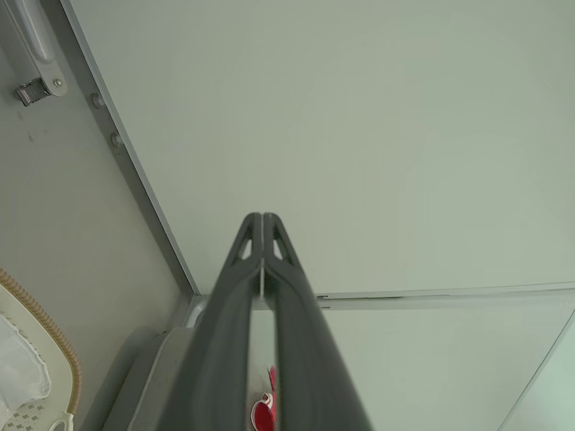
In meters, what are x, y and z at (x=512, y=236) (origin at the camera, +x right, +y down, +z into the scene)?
(0.521, 0.047, 0.723)

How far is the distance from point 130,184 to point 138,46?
357 mm

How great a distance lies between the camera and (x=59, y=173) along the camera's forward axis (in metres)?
0.527

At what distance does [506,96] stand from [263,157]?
46.7 cm

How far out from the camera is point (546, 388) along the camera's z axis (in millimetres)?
1051

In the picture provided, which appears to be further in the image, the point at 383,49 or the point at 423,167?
the point at 423,167

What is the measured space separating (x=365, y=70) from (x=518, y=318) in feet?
2.742

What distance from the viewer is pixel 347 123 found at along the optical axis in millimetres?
601

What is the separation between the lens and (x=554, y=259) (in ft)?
2.485

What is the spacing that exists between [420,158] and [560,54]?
0.270 m

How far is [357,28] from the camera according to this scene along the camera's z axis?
0.502 metres

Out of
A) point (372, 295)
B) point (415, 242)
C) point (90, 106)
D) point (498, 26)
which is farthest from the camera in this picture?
point (372, 295)

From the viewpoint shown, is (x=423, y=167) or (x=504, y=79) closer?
(x=504, y=79)

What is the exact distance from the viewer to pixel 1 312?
12.39 inches

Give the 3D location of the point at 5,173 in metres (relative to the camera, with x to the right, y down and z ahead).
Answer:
(-0.470, -0.070, 0.422)

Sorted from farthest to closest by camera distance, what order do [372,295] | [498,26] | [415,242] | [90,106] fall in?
[372,295] > [415,242] > [90,106] > [498,26]

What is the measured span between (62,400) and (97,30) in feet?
2.130

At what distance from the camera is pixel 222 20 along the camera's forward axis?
502 mm

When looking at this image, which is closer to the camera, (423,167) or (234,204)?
(423,167)

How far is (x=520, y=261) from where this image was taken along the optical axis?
0.768 metres

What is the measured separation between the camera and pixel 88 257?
586 mm

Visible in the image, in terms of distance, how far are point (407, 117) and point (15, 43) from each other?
0.743 metres

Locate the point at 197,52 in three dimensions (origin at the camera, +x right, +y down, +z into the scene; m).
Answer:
(-0.171, -0.317, 0.533)
